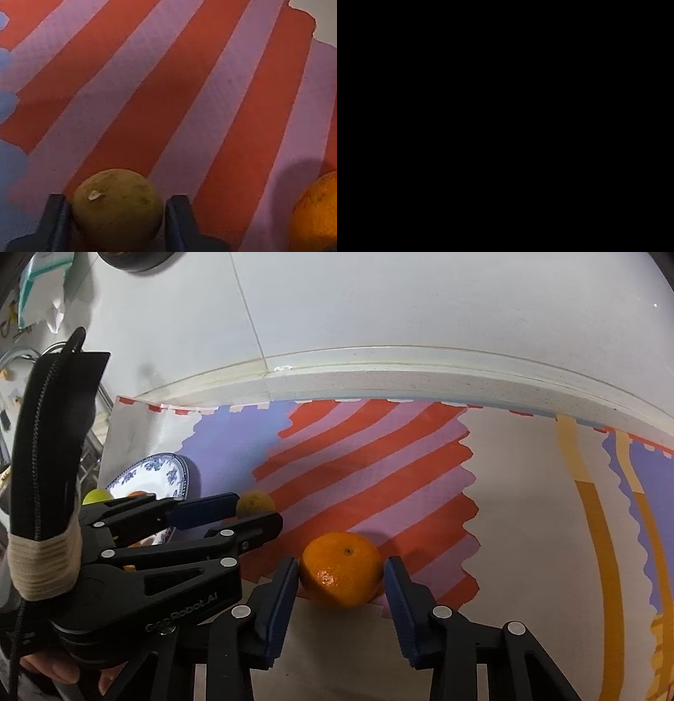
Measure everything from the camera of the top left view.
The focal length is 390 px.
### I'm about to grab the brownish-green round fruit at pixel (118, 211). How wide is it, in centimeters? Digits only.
2.8

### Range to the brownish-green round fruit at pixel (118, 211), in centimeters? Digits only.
11.3

